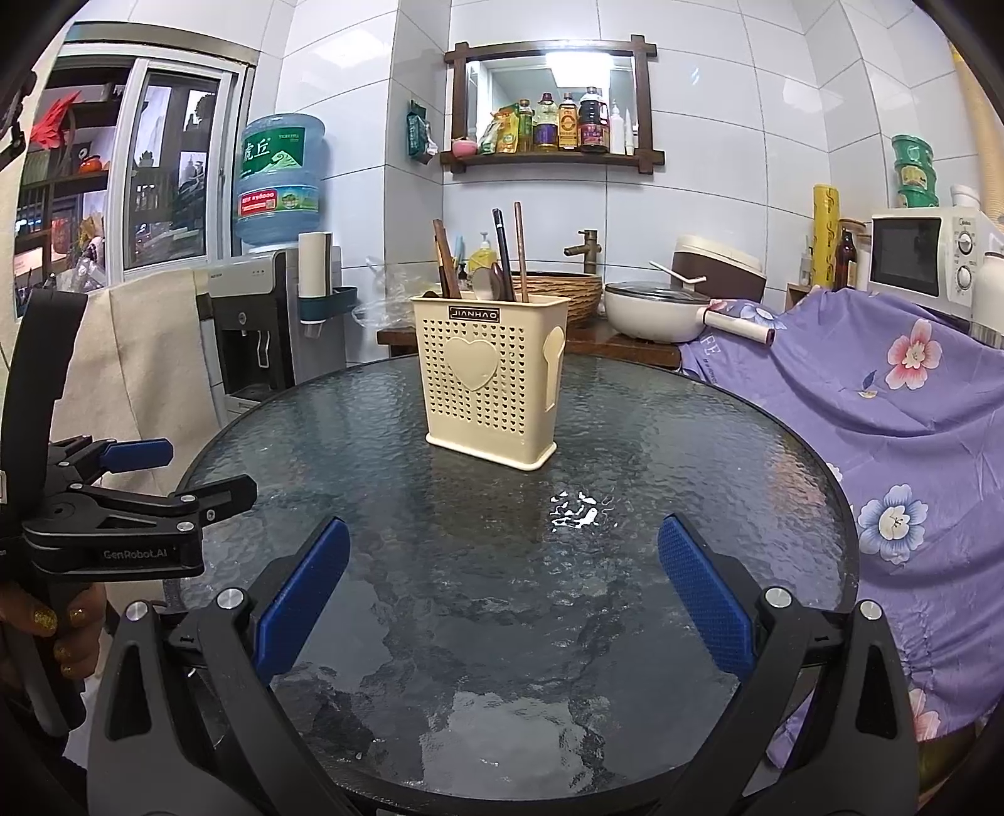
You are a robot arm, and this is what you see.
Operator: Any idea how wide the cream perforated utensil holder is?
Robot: 13.7cm
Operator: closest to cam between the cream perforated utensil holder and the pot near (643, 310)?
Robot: The cream perforated utensil holder
